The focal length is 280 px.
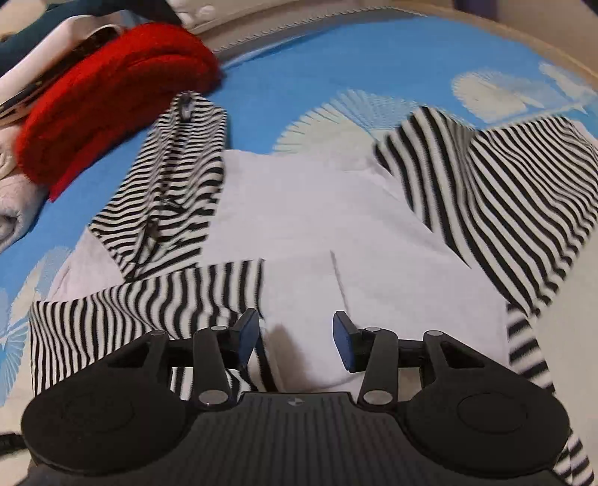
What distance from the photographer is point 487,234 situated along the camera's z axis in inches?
7.34

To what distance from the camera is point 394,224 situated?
0.726 feet

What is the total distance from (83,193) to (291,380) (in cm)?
59.5

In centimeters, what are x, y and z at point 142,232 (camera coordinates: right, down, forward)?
(-17.8, -2.4, 29.1)

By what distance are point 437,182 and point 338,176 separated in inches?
3.91

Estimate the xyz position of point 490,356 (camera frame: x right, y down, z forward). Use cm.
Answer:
(12.2, 6.5, 13.8)

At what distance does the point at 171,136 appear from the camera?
40.0 cm

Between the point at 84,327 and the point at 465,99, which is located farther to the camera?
the point at 465,99

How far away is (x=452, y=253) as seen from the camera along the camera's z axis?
0.189 meters

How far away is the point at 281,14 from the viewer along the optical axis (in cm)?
77.6

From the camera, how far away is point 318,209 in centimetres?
25.1

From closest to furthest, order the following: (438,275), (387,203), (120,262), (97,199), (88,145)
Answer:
(438,275) → (387,203) → (120,262) → (97,199) → (88,145)

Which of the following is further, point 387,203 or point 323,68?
point 323,68

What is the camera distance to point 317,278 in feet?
0.698

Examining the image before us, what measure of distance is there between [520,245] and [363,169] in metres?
0.168

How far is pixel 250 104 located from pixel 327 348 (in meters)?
0.427

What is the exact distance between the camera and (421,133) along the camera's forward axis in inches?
8.42

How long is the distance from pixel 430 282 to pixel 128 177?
46.2 cm

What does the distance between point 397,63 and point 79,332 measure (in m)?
0.649

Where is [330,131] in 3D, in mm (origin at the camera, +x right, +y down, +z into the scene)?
(42, -150, 323)

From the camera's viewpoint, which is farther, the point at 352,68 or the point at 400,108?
the point at 352,68

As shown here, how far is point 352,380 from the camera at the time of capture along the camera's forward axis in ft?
0.512

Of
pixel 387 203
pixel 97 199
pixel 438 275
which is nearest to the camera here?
pixel 438 275
